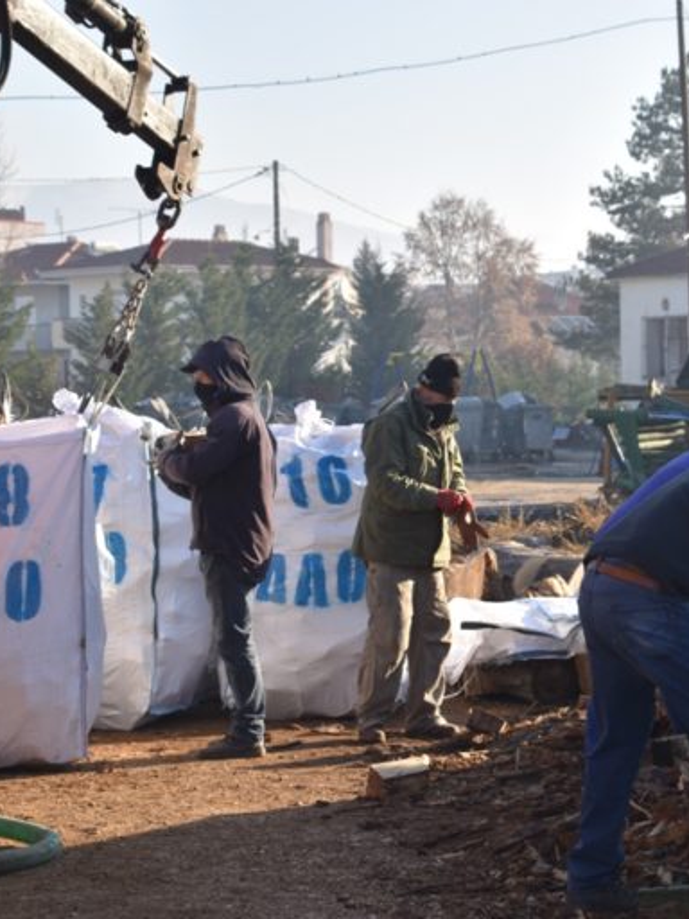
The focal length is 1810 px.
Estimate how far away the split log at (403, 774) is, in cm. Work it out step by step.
Edge pixels: (365, 783), (431, 770)
Real size ≈ 28.7 cm
Apparent size = √((431 - 365)² + (783 - 770)²) = 67 px
Distance from the camera = focal length · real size / apparent size = 1810 · 28.7 / 67 = 775.3 cm
